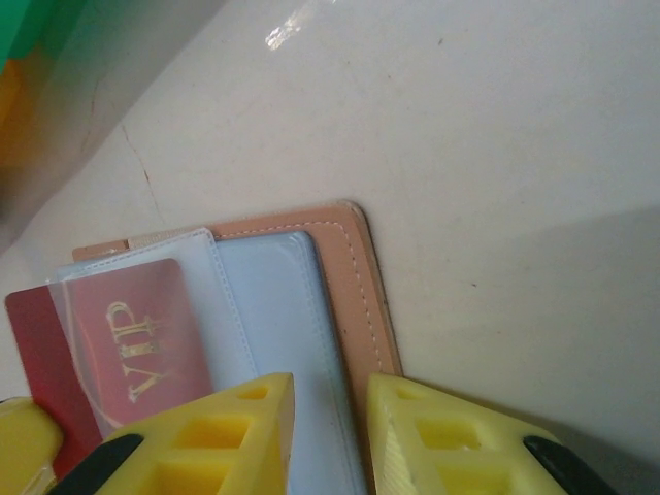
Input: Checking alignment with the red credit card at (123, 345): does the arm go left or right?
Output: From what I can see, left.
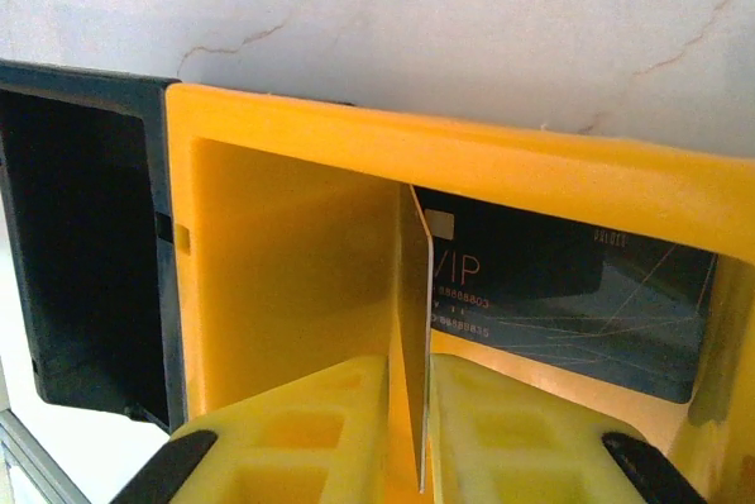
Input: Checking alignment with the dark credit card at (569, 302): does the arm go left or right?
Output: From what I can see, right.
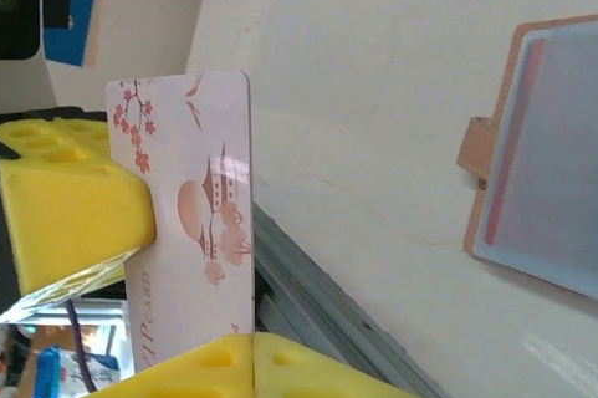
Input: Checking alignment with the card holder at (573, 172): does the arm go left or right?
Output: From what I can see, right.
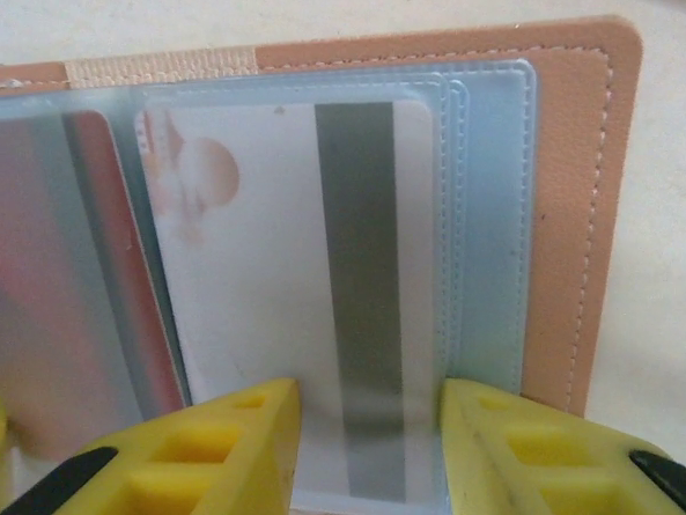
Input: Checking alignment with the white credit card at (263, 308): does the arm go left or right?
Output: From what I can see, left.
